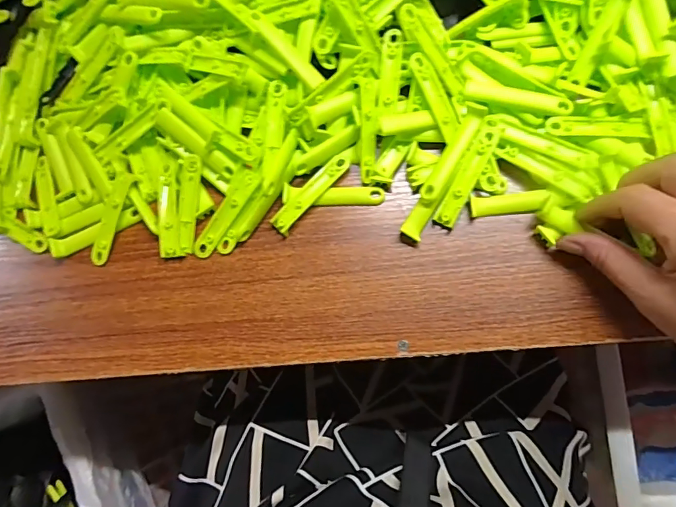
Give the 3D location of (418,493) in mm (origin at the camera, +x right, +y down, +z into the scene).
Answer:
(63, 187, 344)

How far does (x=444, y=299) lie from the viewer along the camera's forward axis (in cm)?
31.7

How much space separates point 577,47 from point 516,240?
150 mm

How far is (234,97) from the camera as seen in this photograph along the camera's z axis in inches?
13.87

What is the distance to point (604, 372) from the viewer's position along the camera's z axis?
475 millimetres

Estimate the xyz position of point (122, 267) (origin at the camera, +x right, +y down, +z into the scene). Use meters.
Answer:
(-0.171, 0.011, 0.350)

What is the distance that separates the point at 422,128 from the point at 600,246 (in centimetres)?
14.4

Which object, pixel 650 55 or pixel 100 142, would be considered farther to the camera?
pixel 100 142

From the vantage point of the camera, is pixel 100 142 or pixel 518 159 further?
pixel 100 142

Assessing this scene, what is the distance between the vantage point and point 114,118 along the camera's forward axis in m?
0.358

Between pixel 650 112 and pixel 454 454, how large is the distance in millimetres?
314

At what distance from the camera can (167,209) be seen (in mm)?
341

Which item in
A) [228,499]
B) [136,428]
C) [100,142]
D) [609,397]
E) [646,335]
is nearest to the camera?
[646,335]

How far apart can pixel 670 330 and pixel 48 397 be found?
64.2 centimetres

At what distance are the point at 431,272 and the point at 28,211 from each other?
0.328 meters

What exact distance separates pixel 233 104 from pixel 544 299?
276 mm

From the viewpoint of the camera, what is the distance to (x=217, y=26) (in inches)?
13.93

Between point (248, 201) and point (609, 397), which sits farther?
point (609, 397)

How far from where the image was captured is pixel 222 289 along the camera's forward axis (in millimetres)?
338

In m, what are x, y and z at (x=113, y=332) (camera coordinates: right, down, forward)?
(-0.172, 0.060, 0.339)

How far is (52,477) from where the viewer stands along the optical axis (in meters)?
0.613

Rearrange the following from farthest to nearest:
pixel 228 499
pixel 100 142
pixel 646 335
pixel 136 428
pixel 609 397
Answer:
pixel 136 428, pixel 609 397, pixel 228 499, pixel 100 142, pixel 646 335

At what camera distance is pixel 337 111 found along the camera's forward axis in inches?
12.89
